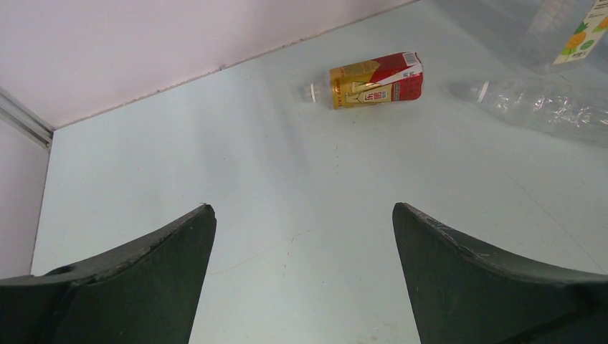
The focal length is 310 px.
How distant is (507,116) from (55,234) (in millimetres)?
708

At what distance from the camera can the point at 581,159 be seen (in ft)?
1.332

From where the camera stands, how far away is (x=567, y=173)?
398 millimetres

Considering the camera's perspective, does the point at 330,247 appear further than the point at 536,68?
No

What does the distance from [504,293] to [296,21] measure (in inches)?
25.60

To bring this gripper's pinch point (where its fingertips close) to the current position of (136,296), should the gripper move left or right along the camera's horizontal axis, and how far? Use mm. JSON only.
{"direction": "left", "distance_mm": 47}

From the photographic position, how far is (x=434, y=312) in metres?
0.101

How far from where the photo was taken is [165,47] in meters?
0.572

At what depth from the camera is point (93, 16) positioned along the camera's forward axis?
19.50 inches

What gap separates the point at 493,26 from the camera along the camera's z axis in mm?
572

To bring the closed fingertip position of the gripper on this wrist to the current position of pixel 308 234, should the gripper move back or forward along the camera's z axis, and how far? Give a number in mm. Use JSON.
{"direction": "forward", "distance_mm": 256}

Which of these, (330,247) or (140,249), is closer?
(140,249)

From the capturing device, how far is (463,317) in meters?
0.082

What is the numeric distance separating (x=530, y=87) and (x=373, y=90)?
249mm

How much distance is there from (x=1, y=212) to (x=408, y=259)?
619mm

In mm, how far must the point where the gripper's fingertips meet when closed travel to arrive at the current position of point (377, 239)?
265

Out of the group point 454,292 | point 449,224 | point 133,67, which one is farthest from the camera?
point 133,67

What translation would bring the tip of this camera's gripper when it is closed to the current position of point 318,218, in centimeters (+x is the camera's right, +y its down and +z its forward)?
(1.9, 4.5, 26.6)

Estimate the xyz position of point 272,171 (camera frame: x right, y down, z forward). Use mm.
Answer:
(-51, -2, 468)

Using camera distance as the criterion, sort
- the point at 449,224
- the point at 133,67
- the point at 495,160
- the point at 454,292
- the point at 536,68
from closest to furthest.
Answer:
the point at 454,292, the point at 449,224, the point at 495,160, the point at 536,68, the point at 133,67

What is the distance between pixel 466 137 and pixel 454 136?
0.055ft

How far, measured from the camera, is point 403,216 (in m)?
0.131

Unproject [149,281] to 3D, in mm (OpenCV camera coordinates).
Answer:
(-50, 34, 97)

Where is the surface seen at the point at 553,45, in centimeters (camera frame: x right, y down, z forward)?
(37.0, -19.0, 45.6)

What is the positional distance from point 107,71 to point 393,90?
51.6 cm

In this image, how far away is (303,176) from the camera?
1.493 feet

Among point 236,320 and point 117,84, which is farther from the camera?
point 117,84
